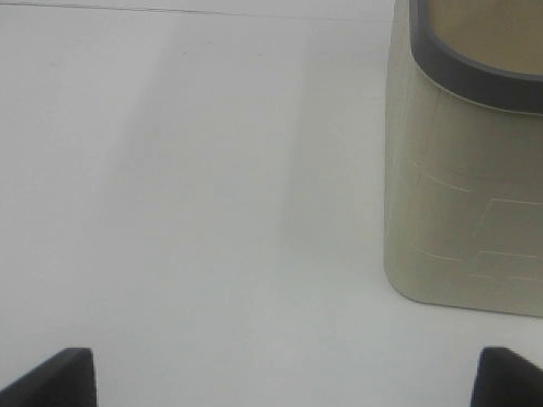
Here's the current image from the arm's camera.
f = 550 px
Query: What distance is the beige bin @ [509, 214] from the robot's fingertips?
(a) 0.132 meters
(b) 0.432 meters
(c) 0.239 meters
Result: c
